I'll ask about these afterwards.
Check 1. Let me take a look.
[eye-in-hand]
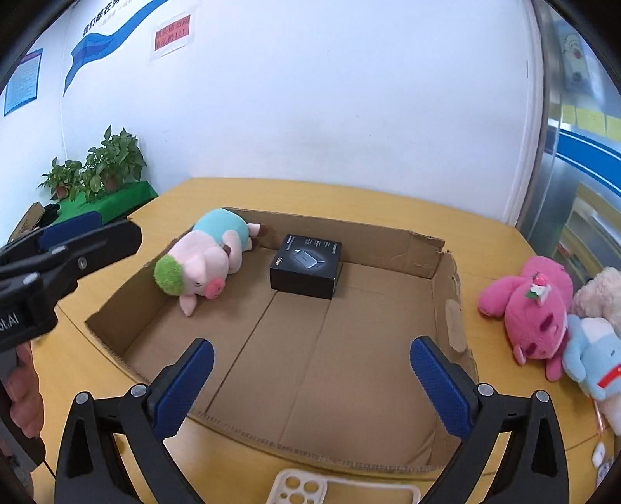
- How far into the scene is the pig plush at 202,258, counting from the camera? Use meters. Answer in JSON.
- {"answer_m": 0.280}
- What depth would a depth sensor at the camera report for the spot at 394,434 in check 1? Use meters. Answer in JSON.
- {"answer_m": 0.193}
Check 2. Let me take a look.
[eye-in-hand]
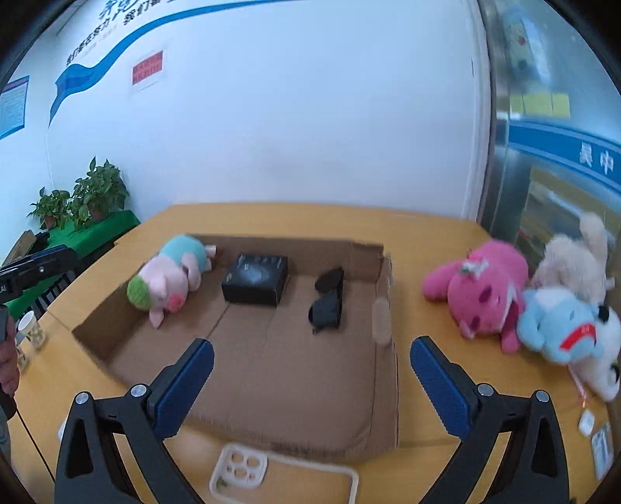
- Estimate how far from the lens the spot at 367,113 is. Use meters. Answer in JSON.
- {"answer_m": 0.663}
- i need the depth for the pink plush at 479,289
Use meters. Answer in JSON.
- {"answer_m": 0.293}
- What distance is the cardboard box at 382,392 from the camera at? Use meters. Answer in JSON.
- {"answer_m": 0.232}
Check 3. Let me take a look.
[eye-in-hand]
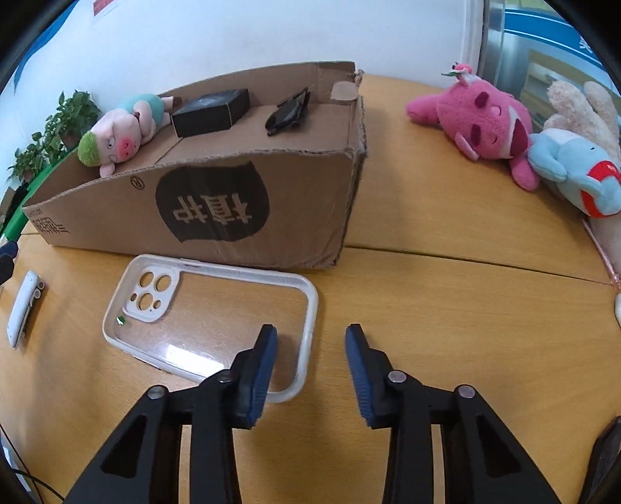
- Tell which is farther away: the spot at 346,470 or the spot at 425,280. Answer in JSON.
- {"answer": "spot at 425,280"}
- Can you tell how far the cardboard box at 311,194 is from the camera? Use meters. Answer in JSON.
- {"answer_m": 0.095}
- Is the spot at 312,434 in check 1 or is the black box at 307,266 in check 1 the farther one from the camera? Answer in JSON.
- {"answer": "black box at 307,266 in check 1"}
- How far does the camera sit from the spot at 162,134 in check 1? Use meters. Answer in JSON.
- {"answer_m": 0.812}
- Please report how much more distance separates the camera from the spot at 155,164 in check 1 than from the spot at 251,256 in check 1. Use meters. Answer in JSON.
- {"answer_m": 0.492}
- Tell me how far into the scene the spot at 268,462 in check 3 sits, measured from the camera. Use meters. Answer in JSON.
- {"answer_m": 0.089}
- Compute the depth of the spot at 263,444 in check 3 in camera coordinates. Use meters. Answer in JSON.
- {"answer_m": 0.095}
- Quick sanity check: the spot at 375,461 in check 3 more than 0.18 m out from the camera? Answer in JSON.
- {"answer": false}
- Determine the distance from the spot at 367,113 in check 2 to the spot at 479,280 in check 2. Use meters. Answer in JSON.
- {"answer_m": 0.659}
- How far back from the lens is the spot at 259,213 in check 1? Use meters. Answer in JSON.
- {"answer_m": 0.399}
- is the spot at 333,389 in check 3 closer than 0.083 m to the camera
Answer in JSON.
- {"answer": false}
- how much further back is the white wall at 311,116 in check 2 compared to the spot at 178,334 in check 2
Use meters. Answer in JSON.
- {"answer_m": 0.364}
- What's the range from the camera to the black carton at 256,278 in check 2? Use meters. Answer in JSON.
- {"answer_m": 0.399}
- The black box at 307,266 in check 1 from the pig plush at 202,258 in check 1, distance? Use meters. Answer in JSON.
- {"answer_m": 0.146}
